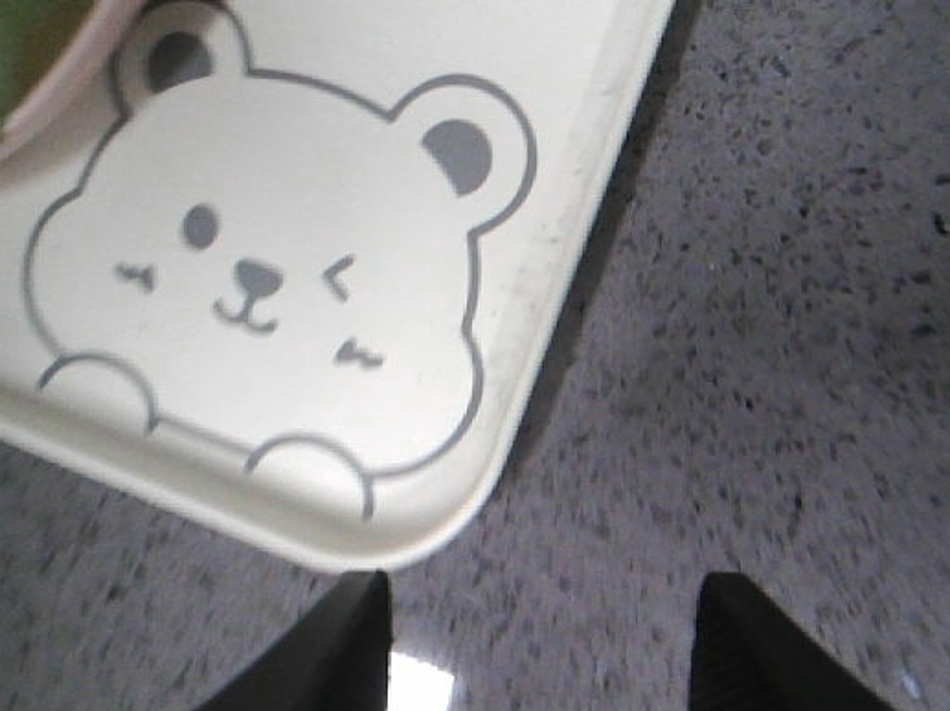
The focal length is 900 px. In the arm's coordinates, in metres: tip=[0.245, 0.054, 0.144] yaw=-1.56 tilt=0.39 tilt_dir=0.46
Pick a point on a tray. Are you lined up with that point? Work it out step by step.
Tray: pixel (263, 289)
Going straight down, the gripper lands at: (603, 543)
Gap right in the picture: about -0.078 m
Gap up in the picture: about 0.054 m
Picture right, in the arm's axes = (cos(yaw), sin(yaw)) = (cos(-1.56), sin(-1.56)) = (0.011, -1.000)
Picture up, in the arm's axes = (-sin(yaw), cos(yaw)) = (1.000, 0.011)
Move = gap right * picture right + gap up * picture up = -0.078 * (0.011, -1.000) + 0.054 * (1.000, 0.011) = (0.053, 0.079) m
New position = tip + move = (0.245, 0.054) + (0.053, 0.079) = (0.298, 0.133) m
Distance to move = sqrt(0.053^2 + 0.079^2) = 0.095 m
Lined up (within 0.02 m)? 0.095 >= 0.02, so no
